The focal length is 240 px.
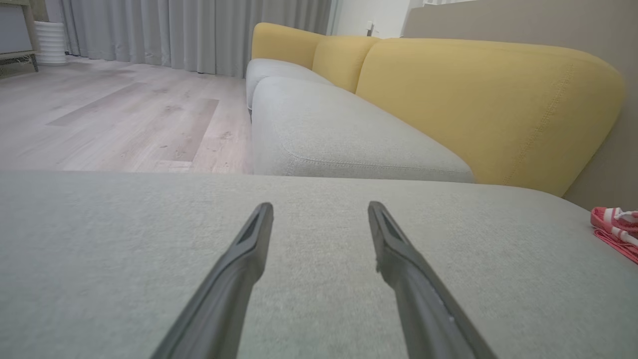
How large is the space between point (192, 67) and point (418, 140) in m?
3.311

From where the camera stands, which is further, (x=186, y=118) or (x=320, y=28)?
(x=320, y=28)

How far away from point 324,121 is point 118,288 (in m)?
0.588

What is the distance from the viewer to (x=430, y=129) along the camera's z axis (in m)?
0.896

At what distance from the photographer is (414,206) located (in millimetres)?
312

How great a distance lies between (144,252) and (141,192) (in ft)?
0.322

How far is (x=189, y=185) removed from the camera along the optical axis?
0.896ft

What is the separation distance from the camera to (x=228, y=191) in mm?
273

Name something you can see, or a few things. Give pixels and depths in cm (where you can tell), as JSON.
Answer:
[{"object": "garment", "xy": [615, 231]}, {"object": "yellow backrest", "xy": [488, 100], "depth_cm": 68.8}]

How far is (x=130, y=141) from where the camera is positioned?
3.699 ft

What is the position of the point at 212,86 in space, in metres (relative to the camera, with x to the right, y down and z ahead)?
(-1.091, -1.076, 2.481)

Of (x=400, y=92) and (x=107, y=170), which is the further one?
(x=400, y=92)

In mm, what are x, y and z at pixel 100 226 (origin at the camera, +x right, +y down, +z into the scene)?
(-179, 30, 193)

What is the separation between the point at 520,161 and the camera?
62.6 centimetres

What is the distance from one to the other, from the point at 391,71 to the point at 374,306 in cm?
124.5

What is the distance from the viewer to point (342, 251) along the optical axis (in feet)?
0.698

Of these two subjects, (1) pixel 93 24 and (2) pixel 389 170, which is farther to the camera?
(1) pixel 93 24

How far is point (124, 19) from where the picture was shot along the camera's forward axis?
263.6 cm
